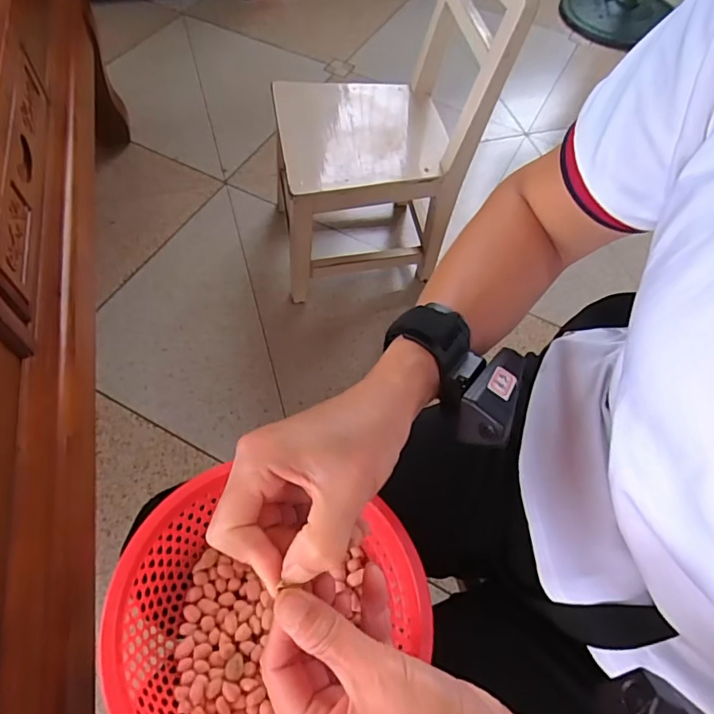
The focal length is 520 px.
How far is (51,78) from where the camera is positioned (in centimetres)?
76.8

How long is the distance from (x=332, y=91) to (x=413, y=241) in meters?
0.371

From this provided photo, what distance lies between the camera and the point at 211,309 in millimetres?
1037

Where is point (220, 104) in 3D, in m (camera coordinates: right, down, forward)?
(-0.376, -0.694, 1.390)

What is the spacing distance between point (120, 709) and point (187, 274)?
3.044 feet

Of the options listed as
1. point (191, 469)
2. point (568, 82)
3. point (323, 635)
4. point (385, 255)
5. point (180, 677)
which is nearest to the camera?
point (323, 635)

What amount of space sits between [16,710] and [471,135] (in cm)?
87.8

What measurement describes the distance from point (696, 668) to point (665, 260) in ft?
0.779

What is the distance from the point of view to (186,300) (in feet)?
3.444

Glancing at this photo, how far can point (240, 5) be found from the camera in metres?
1.693

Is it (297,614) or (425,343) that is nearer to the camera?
(297,614)

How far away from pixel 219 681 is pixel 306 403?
2.046ft

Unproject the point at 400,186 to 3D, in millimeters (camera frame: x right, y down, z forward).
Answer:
(70, -284, 852)

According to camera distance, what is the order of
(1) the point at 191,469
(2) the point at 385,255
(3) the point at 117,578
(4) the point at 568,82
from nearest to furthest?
(3) the point at 117,578, (1) the point at 191,469, (2) the point at 385,255, (4) the point at 568,82

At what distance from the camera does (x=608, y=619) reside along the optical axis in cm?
34.3

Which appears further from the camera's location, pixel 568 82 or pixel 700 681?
pixel 568 82

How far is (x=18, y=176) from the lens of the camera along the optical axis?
0.580 meters

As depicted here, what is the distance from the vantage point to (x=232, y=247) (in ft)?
3.668

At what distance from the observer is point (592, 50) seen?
174.3 centimetres

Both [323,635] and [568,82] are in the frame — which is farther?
[568,82]

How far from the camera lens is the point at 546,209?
1.189 feet

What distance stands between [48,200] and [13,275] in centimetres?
16.7

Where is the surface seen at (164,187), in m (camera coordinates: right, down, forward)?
(-0.456, -0.402, 1.201)
